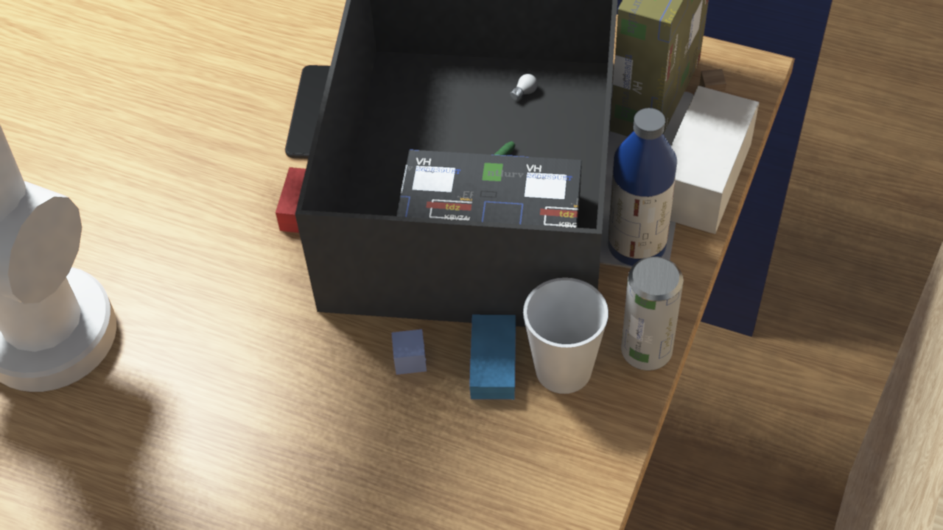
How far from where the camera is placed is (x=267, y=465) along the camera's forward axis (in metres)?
1.355

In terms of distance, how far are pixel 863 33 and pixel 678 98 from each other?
1572mm

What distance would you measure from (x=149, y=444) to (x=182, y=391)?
2.61 inches

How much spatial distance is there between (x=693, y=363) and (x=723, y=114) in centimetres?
107.3

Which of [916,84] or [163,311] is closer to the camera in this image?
[163,311]

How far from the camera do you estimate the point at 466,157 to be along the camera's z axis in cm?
150.6

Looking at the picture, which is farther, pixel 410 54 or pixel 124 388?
pixel 410 54

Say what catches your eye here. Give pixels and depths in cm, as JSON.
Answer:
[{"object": "cup", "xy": [565, 323], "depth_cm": 139.4}, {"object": "box", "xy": [654, 57], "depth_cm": 147.6}]

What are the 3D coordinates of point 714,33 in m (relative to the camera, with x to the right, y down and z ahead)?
(0.358, -0.342, 1.998)

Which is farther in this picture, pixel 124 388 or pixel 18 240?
pixel 124 388

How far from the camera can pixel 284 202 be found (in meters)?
1.514

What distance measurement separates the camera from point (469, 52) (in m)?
1.677

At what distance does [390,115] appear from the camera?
64.09 inches

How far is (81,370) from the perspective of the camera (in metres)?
1.412

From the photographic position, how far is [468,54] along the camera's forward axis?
66.11 inches

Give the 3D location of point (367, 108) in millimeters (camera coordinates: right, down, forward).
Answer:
(-126, -189, 1636)

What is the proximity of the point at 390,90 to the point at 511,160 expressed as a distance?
9.04 inches

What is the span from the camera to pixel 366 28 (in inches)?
63.56
